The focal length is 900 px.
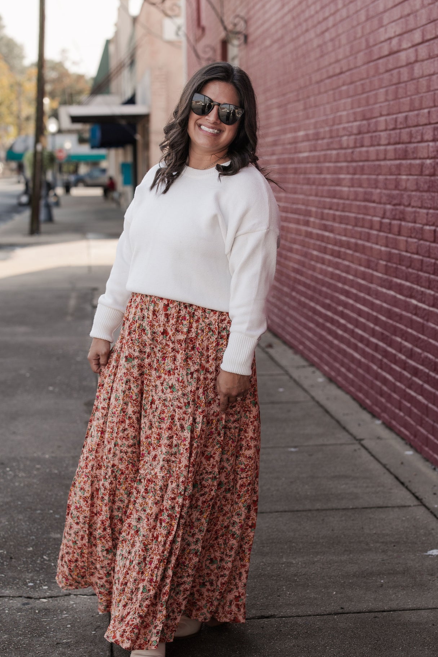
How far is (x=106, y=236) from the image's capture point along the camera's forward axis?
22648 millimetres

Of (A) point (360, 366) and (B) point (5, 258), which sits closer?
(A) point (360, 366)

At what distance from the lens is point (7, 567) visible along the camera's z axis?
12.3 ft

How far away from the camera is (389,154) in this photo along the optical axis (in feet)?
18.2

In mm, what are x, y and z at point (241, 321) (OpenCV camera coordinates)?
(68, -21, 2750)

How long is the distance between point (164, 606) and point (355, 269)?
12.7 ft

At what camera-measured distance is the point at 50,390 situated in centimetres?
678

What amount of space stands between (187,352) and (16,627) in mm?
1264

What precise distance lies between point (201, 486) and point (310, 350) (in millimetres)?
4812

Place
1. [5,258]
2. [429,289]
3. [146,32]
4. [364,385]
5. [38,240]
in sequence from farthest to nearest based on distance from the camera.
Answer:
1. [146,32]
2. [38,240]
3. [5,258]
4. [364,385]
5. [429,289]

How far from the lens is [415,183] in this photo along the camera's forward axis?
203 inches

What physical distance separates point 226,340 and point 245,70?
8.10m

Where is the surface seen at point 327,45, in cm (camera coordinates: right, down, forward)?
(82, -215, 690)

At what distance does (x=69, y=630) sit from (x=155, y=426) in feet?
3.07

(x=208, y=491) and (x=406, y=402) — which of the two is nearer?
(x=208, y=491)

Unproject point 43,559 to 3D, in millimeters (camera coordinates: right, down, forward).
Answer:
(-755, 991, 3842)

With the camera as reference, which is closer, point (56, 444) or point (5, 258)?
point (56, 444)

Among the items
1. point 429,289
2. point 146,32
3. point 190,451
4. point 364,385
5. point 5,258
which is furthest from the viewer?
point 146,32

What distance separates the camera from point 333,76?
22.1 ft

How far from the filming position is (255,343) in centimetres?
278

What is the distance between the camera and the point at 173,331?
284 centimetres

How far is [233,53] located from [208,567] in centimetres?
944

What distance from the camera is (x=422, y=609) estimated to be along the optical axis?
3.37m
